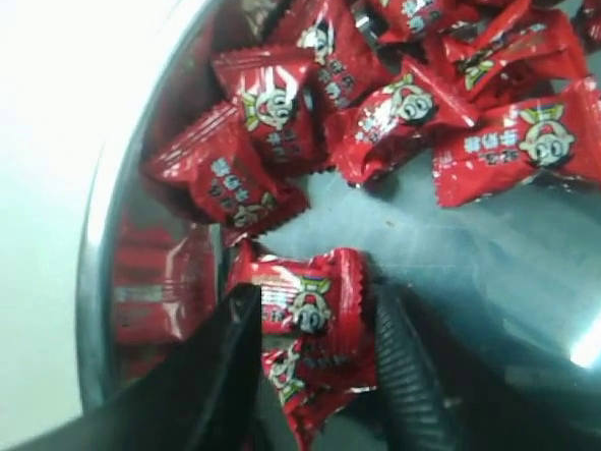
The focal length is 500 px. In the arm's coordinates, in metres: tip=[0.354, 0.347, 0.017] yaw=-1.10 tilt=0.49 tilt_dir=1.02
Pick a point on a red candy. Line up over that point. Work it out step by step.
Red candy: at (305, 293)
Going straight down, the gripper lands at: (336, 308)
Error right in the image ≈ -0.008 m
Error up in the image ≈ 0.003 m
Image right, in the arm's axes = (cos(yaw), sin(yaw)) = (cos(-1.10), sin(-1.10)) = (0.454, -0.891)
Image up, in the arm's axes = (-sin(yaw), cos(yaw)) = (0.891, 0.454)
Move = error right * image right + error up * image up = -0.008 * (0.454, -0.891) + 0.003 * (0.891, 0.454) = (-0.001, 0.008) m
Target = tip + move = (0.354, 0.347) + (-0.001, 0.008) = (0.353, 0.355) m
Length of the move = sqrt((-0.001)^2 + 0.008^2) = 0.008 m
Already lined up (within 0.02 m)? 0.008 < 0.02, so yes
